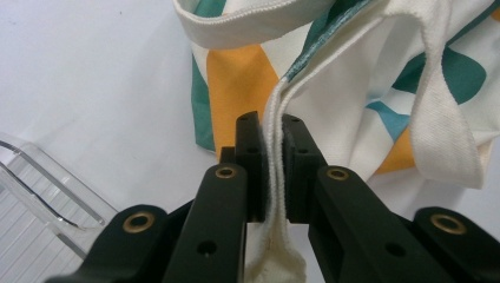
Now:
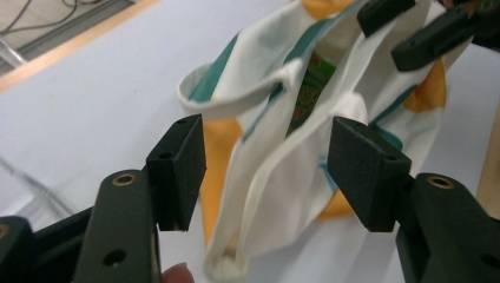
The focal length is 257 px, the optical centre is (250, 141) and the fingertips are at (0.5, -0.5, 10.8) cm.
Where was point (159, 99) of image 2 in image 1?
[153, 23]
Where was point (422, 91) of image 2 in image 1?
out of view
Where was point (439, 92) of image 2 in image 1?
out of view
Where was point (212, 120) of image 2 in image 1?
[227, 48]
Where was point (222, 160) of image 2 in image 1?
[241, 107]
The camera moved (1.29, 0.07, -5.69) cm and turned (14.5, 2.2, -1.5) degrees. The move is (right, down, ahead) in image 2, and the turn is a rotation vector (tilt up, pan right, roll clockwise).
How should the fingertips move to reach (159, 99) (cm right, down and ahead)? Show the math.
In image 1: (153, 23)
Lens distortion: small
Corrected for the turn = (153, 23) rotated by (-14.5, -2.2, 1.5) degrees = (152, 91)
Shift in y = 91 − 99 = -8 px, too small to triangulate
Depth by eye ≈ 31.0 cm
Right of the camera = (x − centre x) × depth / focal length = (159 − 250) × 31.0 / 257 = -11.0 cm
Down from the camera = (y − centre y) × depth / focal length = (99 − 141) × 31.0 / 257 = -5.1 cm
Offset = (right, down, depth) − fingertips = (-11.0, -5.1, 31.0) − (0.5, -0.5, 10.8) = (-11.5, -4.6, 20.2) cm
Between the fingers? no
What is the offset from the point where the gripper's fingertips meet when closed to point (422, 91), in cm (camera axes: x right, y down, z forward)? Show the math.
In image 1: out of view, so can't triangulate
Depth by eye ≈ 26.7 cm
Right of the camera ≈ 18.2 cm
Down from the camera ≈ -5.3 cm
Offset = (right, down, depth) − fingertips = (18.2, -5.3, 26.7) − (0.5, -0.5, 10.8) = (17.7, -4.8, 15.9) cm
Between the fingers? no
